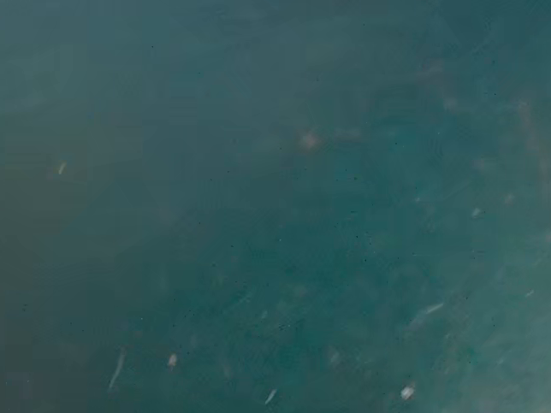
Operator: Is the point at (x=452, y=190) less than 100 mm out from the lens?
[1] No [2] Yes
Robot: 1
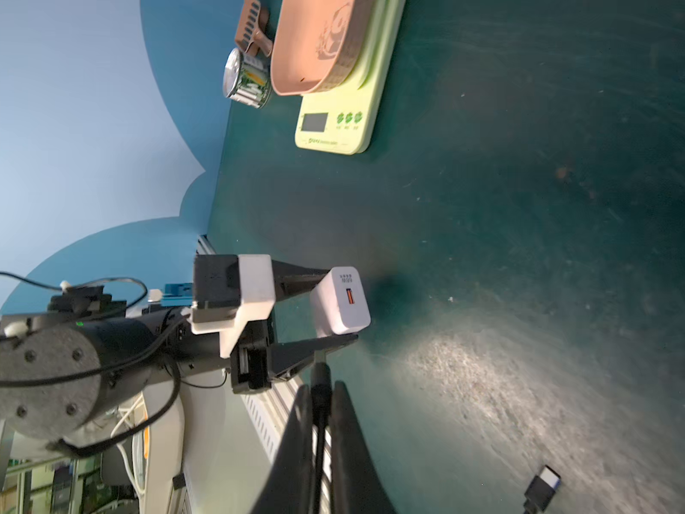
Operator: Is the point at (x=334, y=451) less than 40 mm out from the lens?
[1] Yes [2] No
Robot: 2
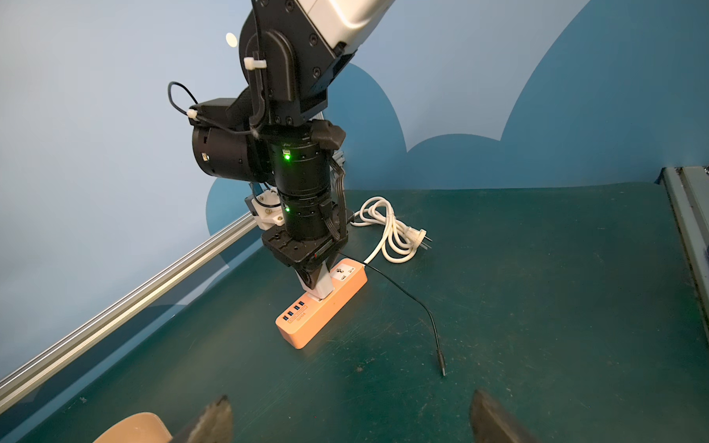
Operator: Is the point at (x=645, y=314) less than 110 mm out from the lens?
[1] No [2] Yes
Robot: 1
